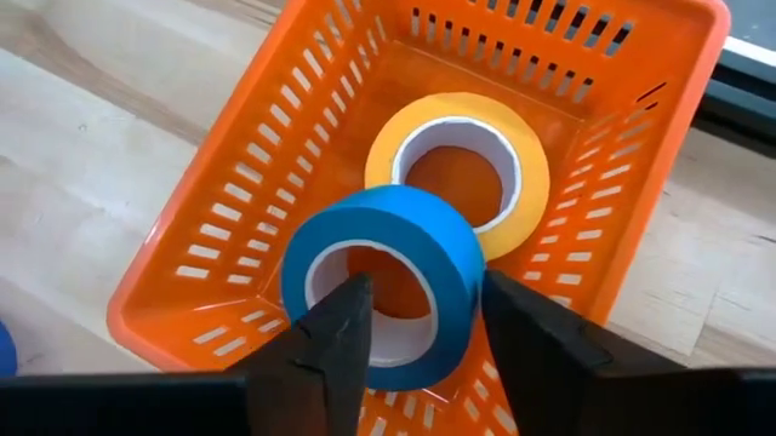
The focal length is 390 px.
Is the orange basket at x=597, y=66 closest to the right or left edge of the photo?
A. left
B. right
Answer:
B
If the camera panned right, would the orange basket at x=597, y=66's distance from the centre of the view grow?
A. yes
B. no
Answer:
B
